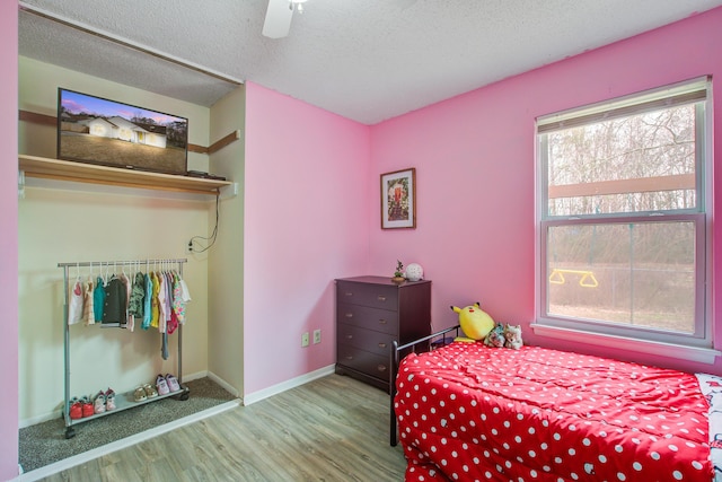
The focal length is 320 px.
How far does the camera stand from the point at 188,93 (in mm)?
2789

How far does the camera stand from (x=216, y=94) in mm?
2828

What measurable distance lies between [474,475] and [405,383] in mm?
537

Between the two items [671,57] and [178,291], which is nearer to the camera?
[671,57]

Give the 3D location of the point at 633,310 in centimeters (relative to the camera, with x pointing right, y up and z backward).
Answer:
(175, -45, -209)

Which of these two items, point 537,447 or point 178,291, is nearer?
point 537,447

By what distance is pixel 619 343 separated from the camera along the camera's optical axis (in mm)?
2053

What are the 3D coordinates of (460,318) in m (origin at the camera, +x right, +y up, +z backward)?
(0.78, -0.61, -2.53)

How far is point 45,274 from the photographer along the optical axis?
2287 millimetres

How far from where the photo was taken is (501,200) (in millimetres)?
2555

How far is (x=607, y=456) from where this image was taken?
3.96 feet

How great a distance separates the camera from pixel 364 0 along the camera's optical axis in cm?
171

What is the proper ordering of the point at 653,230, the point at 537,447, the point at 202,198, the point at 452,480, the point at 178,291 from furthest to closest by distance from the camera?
the point at 202,198 → the point at 178,291 → the point at 653,230 → the point at 452,480 → the point at 537,447

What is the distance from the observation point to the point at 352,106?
308cm

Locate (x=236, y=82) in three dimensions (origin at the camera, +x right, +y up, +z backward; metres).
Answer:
(-1.00, 1.26, -2.59)

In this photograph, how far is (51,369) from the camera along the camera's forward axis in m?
2.30

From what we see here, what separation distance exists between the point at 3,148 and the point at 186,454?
191cm

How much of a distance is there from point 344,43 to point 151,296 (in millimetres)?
2224

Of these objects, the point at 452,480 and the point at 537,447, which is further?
the point at 452,480

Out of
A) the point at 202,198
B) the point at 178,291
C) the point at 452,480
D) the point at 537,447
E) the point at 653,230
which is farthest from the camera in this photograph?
the point at 202,198

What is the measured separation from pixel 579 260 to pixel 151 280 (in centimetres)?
311

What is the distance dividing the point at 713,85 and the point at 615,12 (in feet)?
2.20

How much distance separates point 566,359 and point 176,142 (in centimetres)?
314
